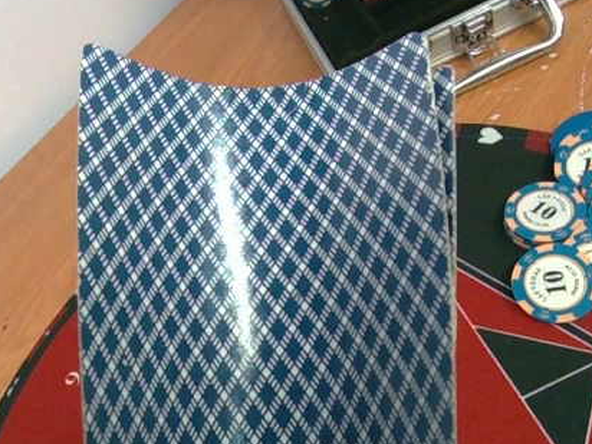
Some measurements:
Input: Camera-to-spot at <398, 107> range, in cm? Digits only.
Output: 7.8
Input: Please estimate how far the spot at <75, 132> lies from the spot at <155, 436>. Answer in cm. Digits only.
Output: 54.3
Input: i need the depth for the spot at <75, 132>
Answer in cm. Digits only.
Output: 55.6
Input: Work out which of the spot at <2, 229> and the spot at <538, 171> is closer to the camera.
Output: spot at <538, 171>
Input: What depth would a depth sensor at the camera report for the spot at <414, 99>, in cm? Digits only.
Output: 7.8
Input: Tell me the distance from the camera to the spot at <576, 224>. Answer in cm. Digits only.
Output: 29.9
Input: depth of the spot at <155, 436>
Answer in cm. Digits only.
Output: 6.7
